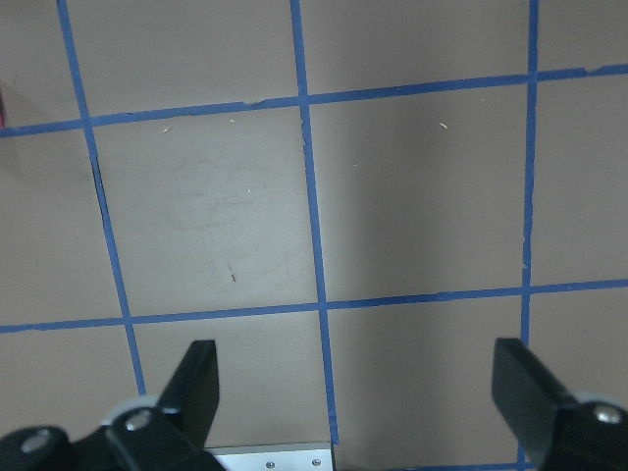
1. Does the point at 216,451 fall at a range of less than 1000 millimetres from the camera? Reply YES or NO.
YES.
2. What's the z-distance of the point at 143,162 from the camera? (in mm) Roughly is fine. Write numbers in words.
Five hundred four millimetres.
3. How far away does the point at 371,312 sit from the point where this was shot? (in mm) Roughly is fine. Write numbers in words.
Five hundred thirty-four millimetres.
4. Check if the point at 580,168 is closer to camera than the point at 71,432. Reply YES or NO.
YES.
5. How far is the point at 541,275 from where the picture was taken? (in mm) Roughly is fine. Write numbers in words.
Five hundred nineteen millimetres.
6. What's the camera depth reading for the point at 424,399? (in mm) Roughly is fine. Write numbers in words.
Five hundred fifty-five millimetres.
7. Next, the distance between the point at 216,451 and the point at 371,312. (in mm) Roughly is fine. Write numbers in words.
Two hundred sixty-eight millimetres.
